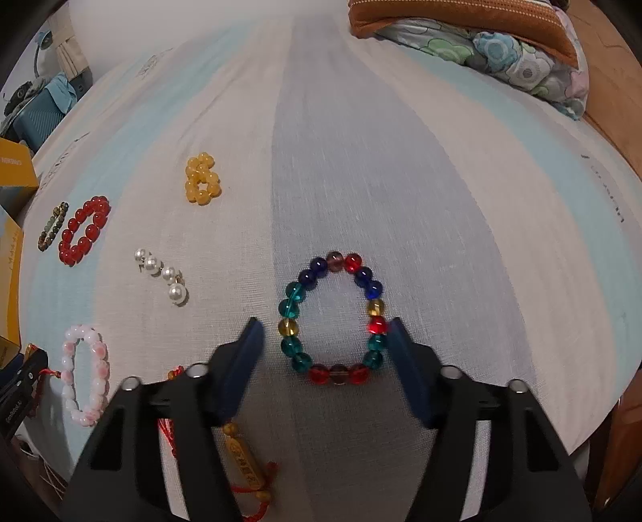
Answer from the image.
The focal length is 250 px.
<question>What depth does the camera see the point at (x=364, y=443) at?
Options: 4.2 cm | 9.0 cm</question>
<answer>9.0 cm</answer>
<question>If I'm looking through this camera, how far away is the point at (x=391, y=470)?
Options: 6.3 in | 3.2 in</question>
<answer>3.2 in</answer>
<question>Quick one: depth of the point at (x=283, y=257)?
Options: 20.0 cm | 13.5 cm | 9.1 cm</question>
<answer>13.5 cm</answer>
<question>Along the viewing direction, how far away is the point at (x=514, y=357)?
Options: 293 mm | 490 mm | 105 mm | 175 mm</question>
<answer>105 mm</answer>
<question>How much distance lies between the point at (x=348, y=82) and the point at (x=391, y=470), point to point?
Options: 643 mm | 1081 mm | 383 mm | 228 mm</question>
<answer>383 mm</answer>
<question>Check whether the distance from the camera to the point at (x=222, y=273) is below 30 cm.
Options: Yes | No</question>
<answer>Yes</answer>
